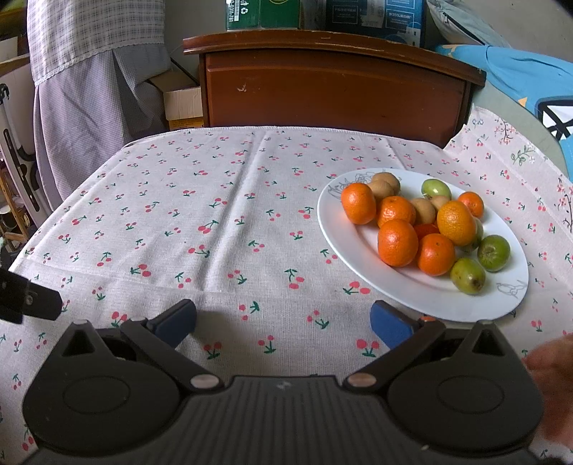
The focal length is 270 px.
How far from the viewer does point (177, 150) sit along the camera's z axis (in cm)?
35.5

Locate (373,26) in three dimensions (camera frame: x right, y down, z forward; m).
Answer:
(0.205, -0.487, 0.435)

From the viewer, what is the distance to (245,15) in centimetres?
28.7

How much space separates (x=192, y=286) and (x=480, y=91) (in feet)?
1.66

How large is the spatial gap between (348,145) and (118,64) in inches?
20.07

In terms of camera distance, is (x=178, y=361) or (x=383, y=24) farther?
(x=383, y=24)

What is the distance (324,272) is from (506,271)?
0.16 meters

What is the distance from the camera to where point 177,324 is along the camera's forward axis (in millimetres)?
109

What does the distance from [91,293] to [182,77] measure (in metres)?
0.73

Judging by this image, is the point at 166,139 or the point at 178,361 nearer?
the point at 178,361

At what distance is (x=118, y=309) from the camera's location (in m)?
0.15

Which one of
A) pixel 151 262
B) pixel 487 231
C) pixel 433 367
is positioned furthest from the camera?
pixel 487 231

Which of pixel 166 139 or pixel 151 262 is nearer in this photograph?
pixel 151 262

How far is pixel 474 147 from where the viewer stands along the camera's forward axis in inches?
12.65

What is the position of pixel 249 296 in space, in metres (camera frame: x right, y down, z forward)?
(-0.021, 0.035, 0.164)

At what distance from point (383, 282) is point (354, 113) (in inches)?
12.91

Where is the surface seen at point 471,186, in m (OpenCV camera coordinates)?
(0.262, -0.076, 0.299)

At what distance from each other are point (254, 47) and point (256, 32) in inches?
0.98

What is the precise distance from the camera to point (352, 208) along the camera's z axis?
195 mm

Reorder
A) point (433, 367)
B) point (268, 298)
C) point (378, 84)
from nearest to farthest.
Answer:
1. point (433, 367)
2. point (268, 298)
3. point (378, 84)

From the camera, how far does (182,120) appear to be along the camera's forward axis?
0.54 m

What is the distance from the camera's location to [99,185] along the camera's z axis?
276 mm

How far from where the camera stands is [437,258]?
0.16 m
